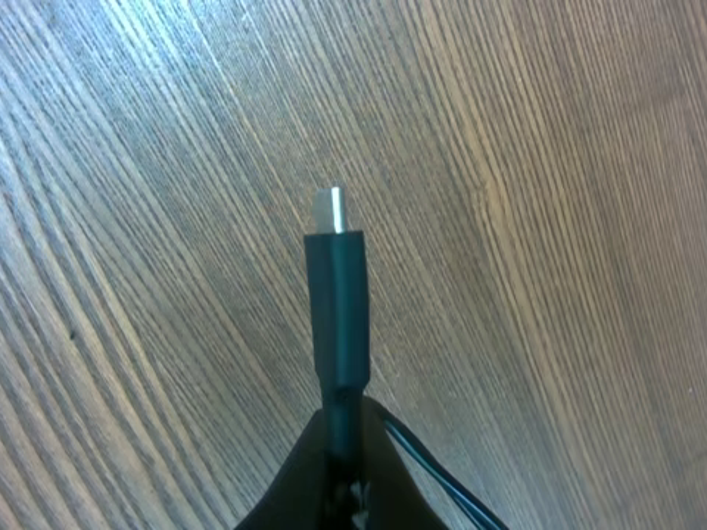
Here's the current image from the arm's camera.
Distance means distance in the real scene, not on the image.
Measured point to point, the spot at pixel (x=142, y=27) and the spot at pixel (x=47, y=482) are 0.144 m apart.
In terms of distance to the camera, between the spot at pixel (x=336, y=59) and the spot at pixel (x=687, y=172) the larger belongs to the spot at pixel (x=687, y=172).
The z-distance from the camera to the spot at pixel (x=143, y=108) is 0.142 m.
The spot at pixel (x=47, y=482) lies at roughly 0.150 m from the camera.
The spot at pixel (x=142, y=27) appears at a camera distance of 0.139 m.
The spot at pixel (x=167, y=214) sits 0.148 m from the camera.
The spot at pixel (x=167, y=214) and the spot at pixel (x=336, y=59) are 0.073 m apart.
Straight-line distance, the spot at pixel (x=687, y=172) to the spot at pixel (x=479, y=370): 0.121 m.
